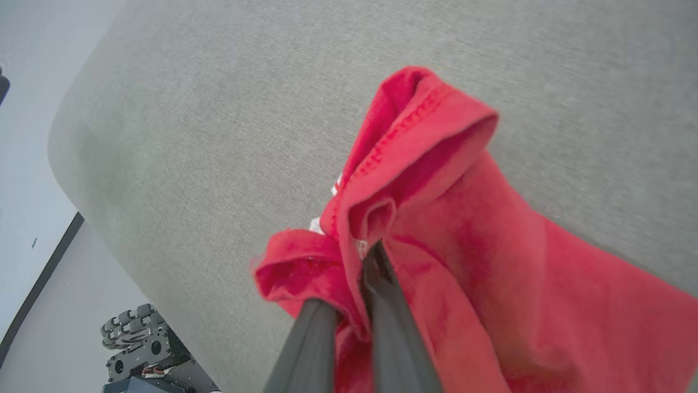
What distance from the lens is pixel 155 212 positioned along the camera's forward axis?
27.3 cm

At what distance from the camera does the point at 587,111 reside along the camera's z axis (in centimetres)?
17.0

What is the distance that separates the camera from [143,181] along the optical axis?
11.21 inches

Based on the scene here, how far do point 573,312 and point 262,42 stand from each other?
32.7cm

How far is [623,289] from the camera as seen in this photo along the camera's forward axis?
0.450 feet

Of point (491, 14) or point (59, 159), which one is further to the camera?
point (59, 159)

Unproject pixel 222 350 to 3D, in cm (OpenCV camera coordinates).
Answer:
(-10.6, 13.0, 22.3)

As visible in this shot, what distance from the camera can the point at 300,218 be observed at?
0.207 meters

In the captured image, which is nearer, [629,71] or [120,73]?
[629,71]

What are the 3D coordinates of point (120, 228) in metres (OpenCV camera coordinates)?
(-0.258, 0.038, 0.297)

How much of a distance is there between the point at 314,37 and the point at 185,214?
0.676ft

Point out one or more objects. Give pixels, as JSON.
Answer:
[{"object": "red fabric", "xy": [464, 262]}]

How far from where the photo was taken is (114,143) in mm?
315

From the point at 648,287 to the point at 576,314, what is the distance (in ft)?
0.125

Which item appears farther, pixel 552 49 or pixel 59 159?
pixel 59 159

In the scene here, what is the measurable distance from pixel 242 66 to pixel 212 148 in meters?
0.087

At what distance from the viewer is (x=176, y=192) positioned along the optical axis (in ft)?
0.859

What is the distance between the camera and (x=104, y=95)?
0.347 meters
